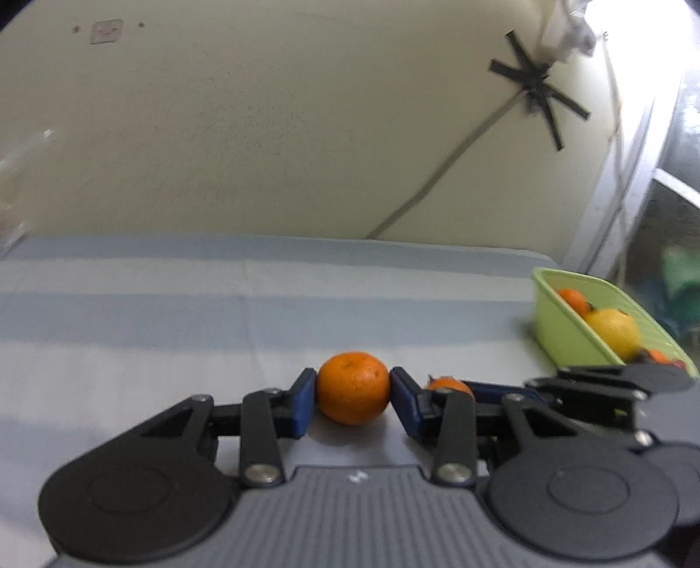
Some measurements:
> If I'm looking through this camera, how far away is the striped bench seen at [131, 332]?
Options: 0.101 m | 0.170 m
0.170 m
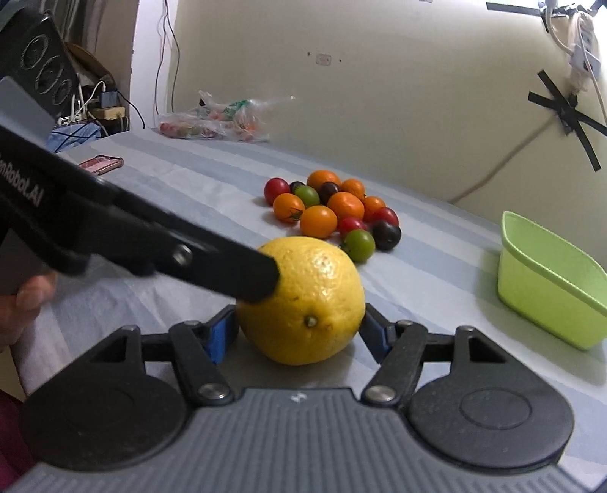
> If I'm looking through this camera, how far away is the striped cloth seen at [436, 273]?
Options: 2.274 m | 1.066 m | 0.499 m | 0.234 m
0.234 m
